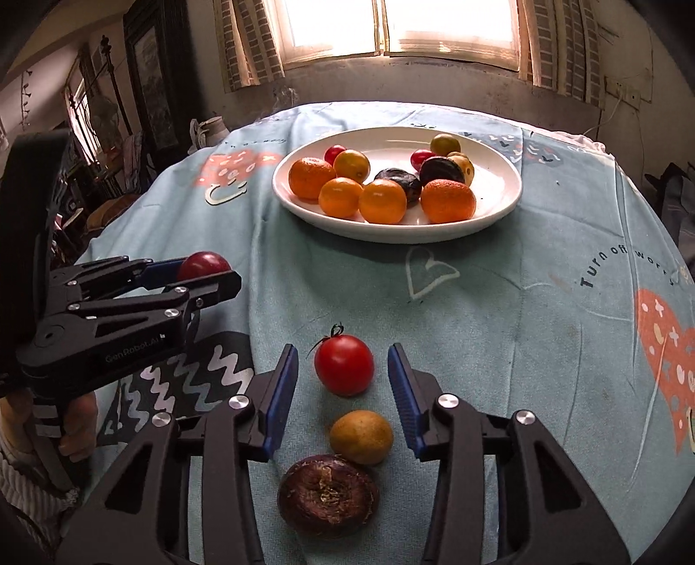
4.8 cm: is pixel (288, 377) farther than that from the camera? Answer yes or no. yes
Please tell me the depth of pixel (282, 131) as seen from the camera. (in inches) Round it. It's 19 in away.
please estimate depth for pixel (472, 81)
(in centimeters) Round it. It's about 71 cm away.
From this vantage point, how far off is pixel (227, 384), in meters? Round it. It's about 0.14 m away.
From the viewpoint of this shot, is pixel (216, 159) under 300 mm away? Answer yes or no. no
